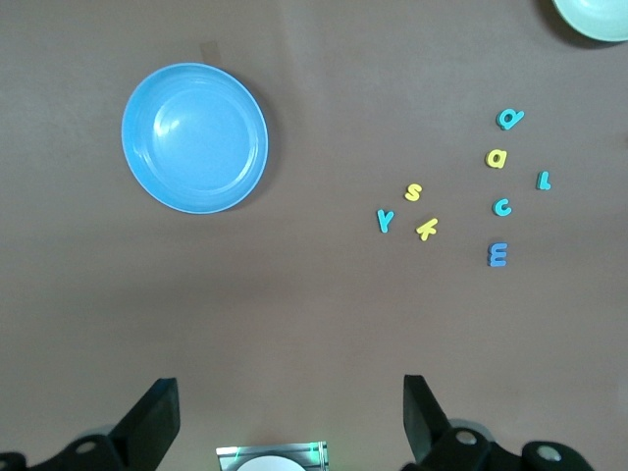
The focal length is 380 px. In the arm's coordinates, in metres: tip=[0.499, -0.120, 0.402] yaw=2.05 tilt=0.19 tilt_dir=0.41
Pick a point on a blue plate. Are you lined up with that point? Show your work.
Blue plate: at (194, 134)
Spot straight below the gripper: (313, 205)
Error right in the picture ≈ -0.162 m
Error up in the picture ≈ 0.102 m
Picture right, in the arm's axes = (cos(yaw), sin(yaw)) = (cos(2.05), sin(2.05)) = (-0.461, 0.887)
Picture up, in the arm's axes = (-sin(yaw), cos(yaw)) = (-0.887, -0.461)
Move = error right × picture right + error up × picture up = -0.162 × (-0.461, 0.887) + 0.102 × (-0.887, -0.461) = (-0.016, -0.191) m
Goal = tip + move = (0.499, -0.120) + (-0.016, -0.191) = (0.483, -0.311) m
Distance to move = √((-0.016)² + (-0.191)²) = 0.192 m
Lined up (within 0.02 m)? 0.192 ≥ 0.02, so no
